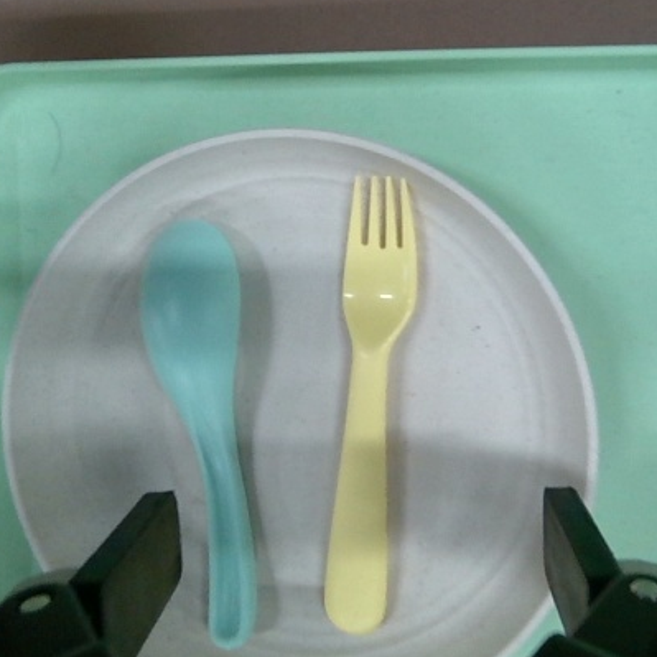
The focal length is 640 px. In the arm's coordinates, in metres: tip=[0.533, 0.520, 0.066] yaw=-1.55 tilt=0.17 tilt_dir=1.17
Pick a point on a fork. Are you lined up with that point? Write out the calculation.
Fork: pixel (371, 400)
Spot straight below the gripper: (397, 435)
Offset right in the image ≈ -0.009 m
Offset up in the image ≈ 0.013 m
Image right, in the arm's axes = (cos(yaw), sin(yaw)) = (cos(-1.55), sin(-1.55)) = (0.021, -1.000)
Image up, in the arm's axes = (-sin(yaw), cos(yaw)) = (1.000, 0.021)
Move = offset right · image right + offset up · image up = -0.009 · (0.021, -1.000) + 0.013 · (1.000, 0.021) = (0.013, 0.009) m
Target = tip + move = (0.533, 0.520) + (0.013, 0.009) = (0.546, 0.529) m
Length of the move = √(0.013² + 0.009²) = 0.016 m
Lined up (within 0.02 m)? 0.016 < 0.02, so yes
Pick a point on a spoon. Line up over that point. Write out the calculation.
Spoon: pixel (205, 351)
Spot straight below the gripper: (397, 435)
Offset right in the image ≈ -0.061 m
Offset up in the image ≈ 0.031 m
Image right, in the arm's axes = (cos(yaw), sin(yaw)) = (cos(-1.55), sin(-1.55)) = (0.021, -1.000)
Image up, in the arm's axes = (-sin(yaw), cos(yaw)) = (1.000, 0.021)
Move = offset right · image right + offset up · image up = -0.061 · (0.021, -1.000) + 0.031 · (1.000, 0.021) = (0.030, 0.062) m
Target = tip + move = (0.533, 0.520) + (0.030, 0.062) = (0.563, 0.582) m
Length of the move = √(0.030² + 0.062²) = 0.069 m
Already lined up (within 0.02 m)? 0.069 ≥ 0.02, so no
